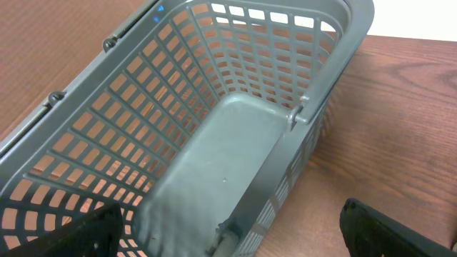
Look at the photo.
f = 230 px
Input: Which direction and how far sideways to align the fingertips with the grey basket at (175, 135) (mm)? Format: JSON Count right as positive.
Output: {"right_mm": -112}
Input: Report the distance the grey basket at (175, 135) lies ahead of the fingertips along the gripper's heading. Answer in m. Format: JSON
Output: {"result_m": 0.345}
